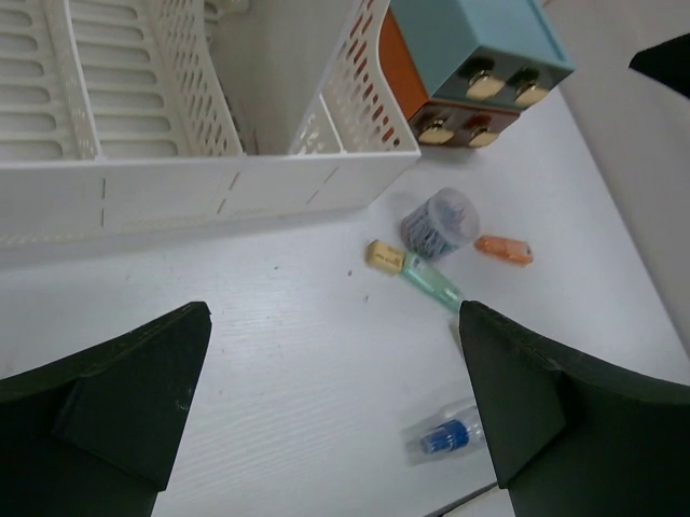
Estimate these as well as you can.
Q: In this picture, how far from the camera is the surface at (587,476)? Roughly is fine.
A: 7 centimetres
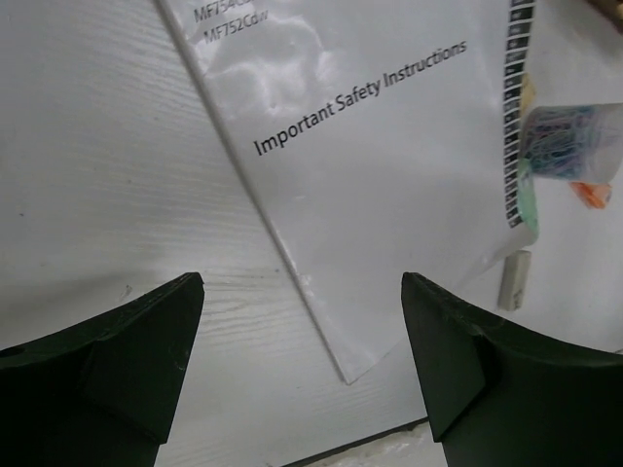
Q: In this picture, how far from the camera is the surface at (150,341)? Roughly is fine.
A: 10 centimetres
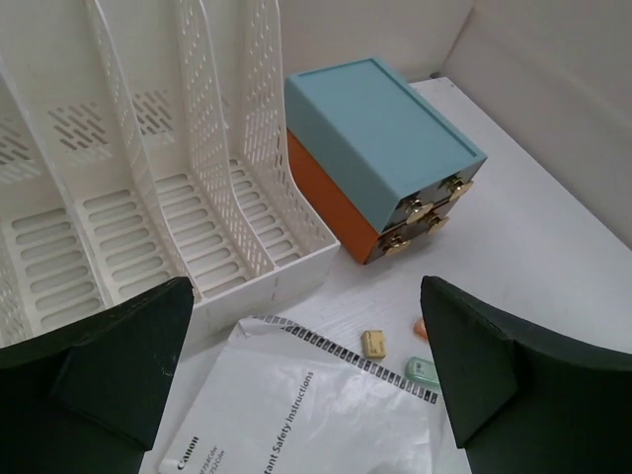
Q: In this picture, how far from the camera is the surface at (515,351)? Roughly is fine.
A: 8 centimetres
